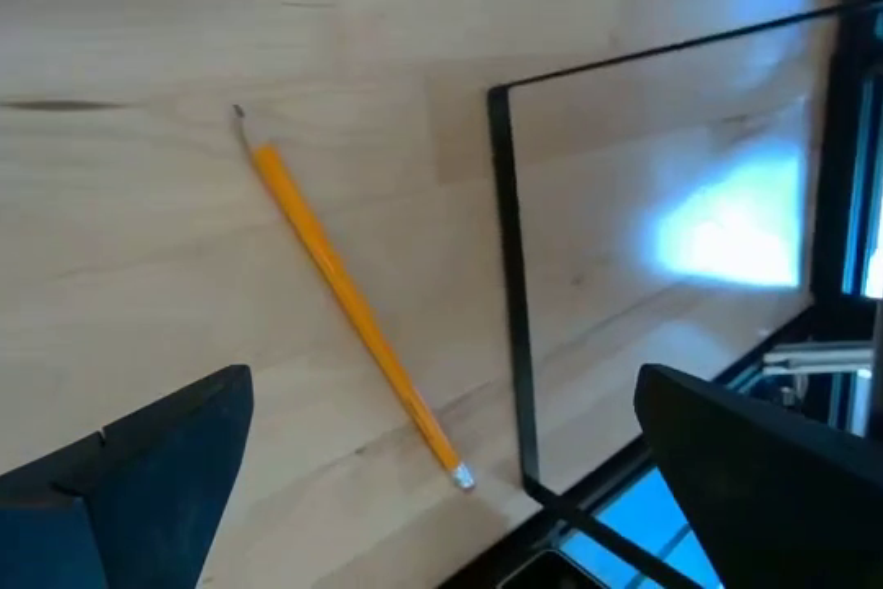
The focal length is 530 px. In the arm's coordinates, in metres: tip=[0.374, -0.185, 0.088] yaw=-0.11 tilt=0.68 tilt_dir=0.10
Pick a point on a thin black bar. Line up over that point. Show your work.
Thin black bar: pixel (512, 295)
Going straight down, the gripper lands at: (252, 312)
Error right in the image ≈ 0.128 m
Error up in the image ≈ -0.010 m, after correcting for the viewing angle (in raw pixels, the point is above the landing spot)
Image right, in the arm's axes = (cos(yaw), sin(yaw)) = (cos(-0.11), sin(-0.11)) = (0.994, -0.110)
Image up, in the arm's axes = (-sin(yaw), cos(yaw)) = (0.110, 0.994)
Move = error right × image right + error up × image up = 0.128 × (0.994, -0.110) + (-0.010) × (0.110, 0.994) = (0.126, -0.024) m
Goal = tip + move = (0.374, -0.185) + (0.126, -0.024) = (0.500, -0.209) m
Distance to move = √(0.126² + (-0.024)²) = 0.128 m
Lined up already (within 0.02 m)? 0.128 ≥ 0.02, so no
